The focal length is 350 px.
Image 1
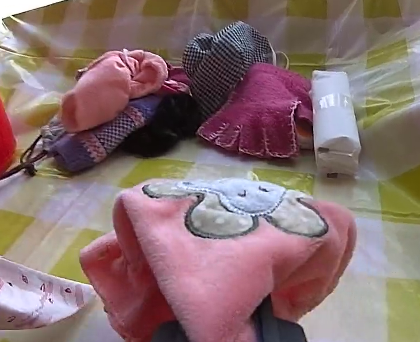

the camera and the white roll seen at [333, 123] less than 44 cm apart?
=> yes
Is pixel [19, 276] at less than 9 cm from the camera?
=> no
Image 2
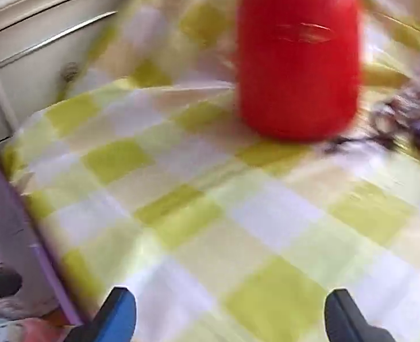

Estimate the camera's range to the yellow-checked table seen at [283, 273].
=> 22.4 cm
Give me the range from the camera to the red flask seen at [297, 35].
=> 27.9 cm
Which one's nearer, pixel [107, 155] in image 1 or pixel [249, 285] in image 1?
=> pixel [249, 285] in image 1
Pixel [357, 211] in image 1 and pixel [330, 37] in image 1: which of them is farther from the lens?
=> pixel [330, 37] in image 1
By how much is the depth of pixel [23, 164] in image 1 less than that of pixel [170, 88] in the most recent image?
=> 7.9 cm
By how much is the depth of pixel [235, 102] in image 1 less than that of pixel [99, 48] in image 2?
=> 6.8 cm
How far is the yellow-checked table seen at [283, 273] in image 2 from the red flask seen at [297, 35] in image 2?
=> 19.3 cm
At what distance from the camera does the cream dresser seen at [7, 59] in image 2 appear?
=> 41.0 cm
